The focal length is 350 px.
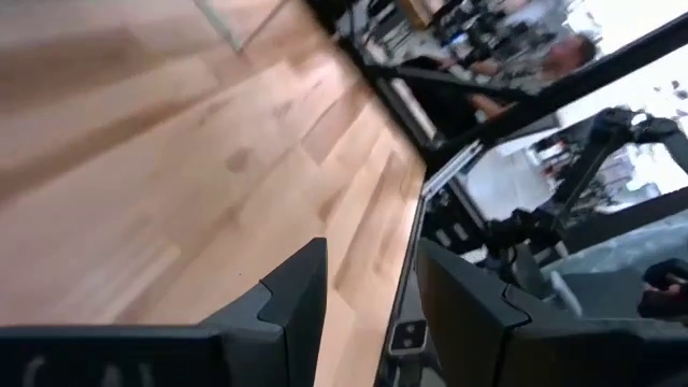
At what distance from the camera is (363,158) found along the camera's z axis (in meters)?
0.546

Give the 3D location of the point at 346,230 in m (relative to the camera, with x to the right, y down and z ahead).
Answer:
(0.001, 0.042, 0.433)

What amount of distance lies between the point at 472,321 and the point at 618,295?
2.051 meters

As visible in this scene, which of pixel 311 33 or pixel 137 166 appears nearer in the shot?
pixel 137 166

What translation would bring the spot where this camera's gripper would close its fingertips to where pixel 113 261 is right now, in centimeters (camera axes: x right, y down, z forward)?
(-16.3, 2.4, 11.7)

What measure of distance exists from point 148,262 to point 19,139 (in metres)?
0.108

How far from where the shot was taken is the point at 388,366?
1.233 feet

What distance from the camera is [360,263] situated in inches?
16.81

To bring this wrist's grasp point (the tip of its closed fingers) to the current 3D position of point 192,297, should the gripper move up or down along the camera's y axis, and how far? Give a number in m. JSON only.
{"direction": "down", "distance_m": 0.056}

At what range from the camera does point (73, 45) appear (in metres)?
0.263

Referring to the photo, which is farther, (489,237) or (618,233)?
(618,233)

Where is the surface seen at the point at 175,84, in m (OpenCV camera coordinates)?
(-0.159, -0.104, 0.322)

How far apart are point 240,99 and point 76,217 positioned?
0.688 ft

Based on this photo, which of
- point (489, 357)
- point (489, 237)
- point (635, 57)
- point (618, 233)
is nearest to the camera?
point (489, 357)

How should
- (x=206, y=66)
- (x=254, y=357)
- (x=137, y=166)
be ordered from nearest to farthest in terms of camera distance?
(x=254, y=357), (x=137, y=166), (x=206, y=66)

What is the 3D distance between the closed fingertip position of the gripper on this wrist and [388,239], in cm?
39.5

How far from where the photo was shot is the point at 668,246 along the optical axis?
5.563 ft

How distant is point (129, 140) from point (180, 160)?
1.58 inches

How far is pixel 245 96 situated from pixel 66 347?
0.390 metres

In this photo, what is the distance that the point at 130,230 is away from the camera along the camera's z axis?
0.243 metres

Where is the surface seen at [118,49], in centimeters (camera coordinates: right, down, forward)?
(-19.2, -12.3, 29.0)

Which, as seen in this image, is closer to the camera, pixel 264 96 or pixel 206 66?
pixel 206 66

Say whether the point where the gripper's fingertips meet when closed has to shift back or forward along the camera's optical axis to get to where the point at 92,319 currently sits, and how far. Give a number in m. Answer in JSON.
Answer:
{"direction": "forward", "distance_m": 0.097}

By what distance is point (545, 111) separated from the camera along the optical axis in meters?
0.604

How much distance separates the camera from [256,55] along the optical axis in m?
0.437

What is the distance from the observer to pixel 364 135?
0.579 meters

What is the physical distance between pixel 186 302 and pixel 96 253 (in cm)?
6.8
